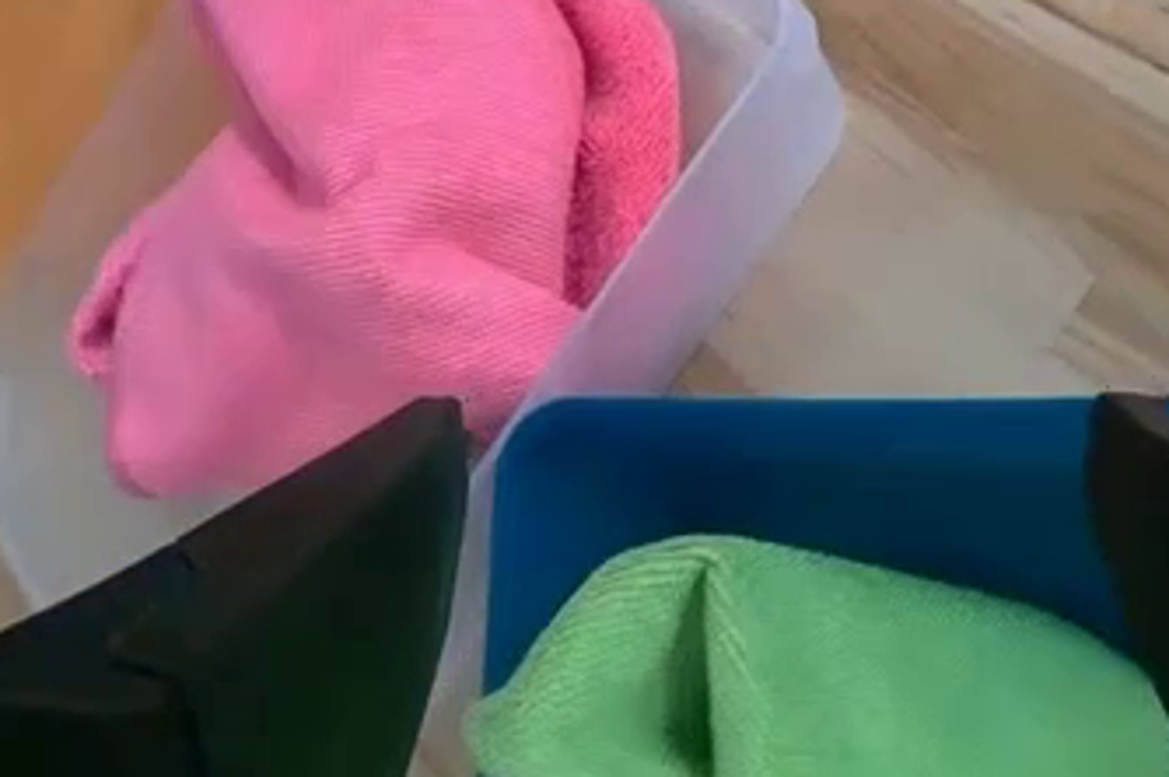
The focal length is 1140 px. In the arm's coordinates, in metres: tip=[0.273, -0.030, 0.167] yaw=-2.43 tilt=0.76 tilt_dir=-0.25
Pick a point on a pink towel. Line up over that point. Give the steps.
Pink towel: at (362, 267)
Going straight down, the gripper lands at: (1101, 501)
Gap right in the picture ≈ -0.143 m
Gap up in the picture ≈ 0.052 m
Picture right, in the arm's axes = (cos(yaw), sin(yaw)) = (cos(-2.43), sin(-2.43)) = (-0.757, -0.653)
Picture up, in the arm's axes = (-sin(yaw), cos(yaw)) = (0.653, -0.757)
Move = gap right × picture right + gap up × picture up = -0.143 × (-0.757, -0.653) + 0.052 × (0.653, -0.757) = (0.142, 0.054) m
New position = tip + move = (0.273, -0.030) + (0.142, 0.054) = (0.415, 0.024) m
Distance to move = √(0.142² + 0.054²) = 0.152 m
Lined up already (within 0.02 m)? 0.152 ≥ 0.02, so no
